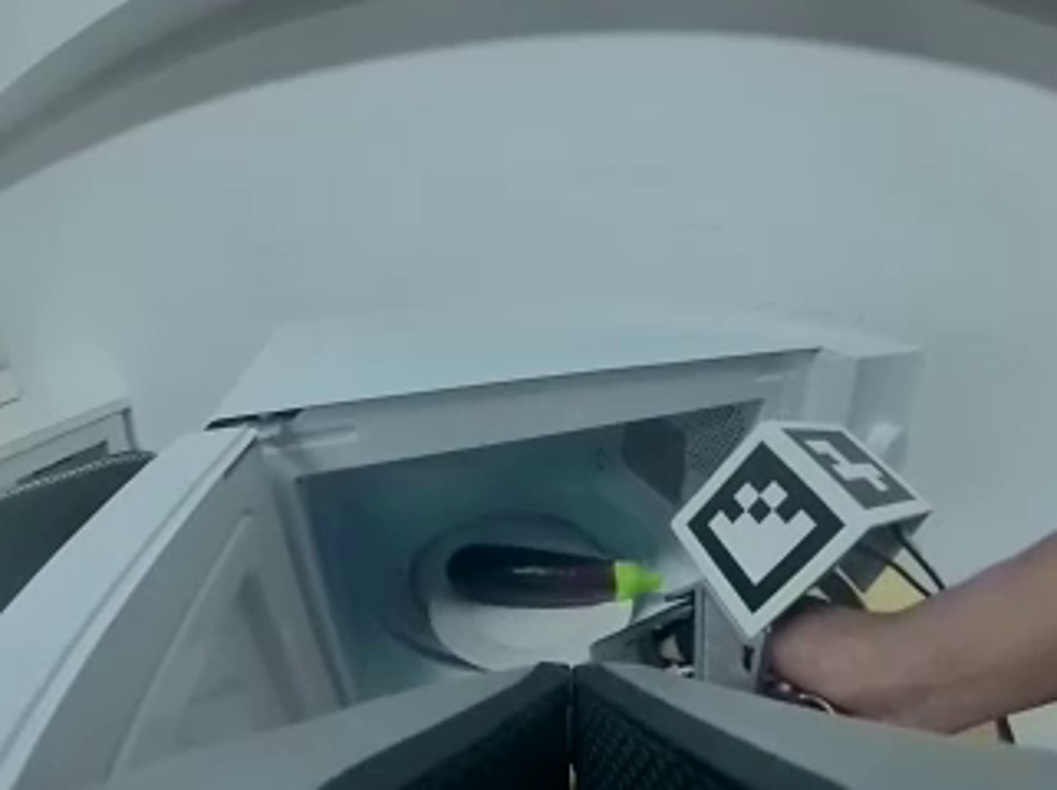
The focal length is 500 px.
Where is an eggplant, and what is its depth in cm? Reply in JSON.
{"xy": [525, 571], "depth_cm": 38.2}
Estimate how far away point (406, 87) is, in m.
0.598
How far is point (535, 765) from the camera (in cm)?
8.8
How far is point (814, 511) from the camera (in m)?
0.174
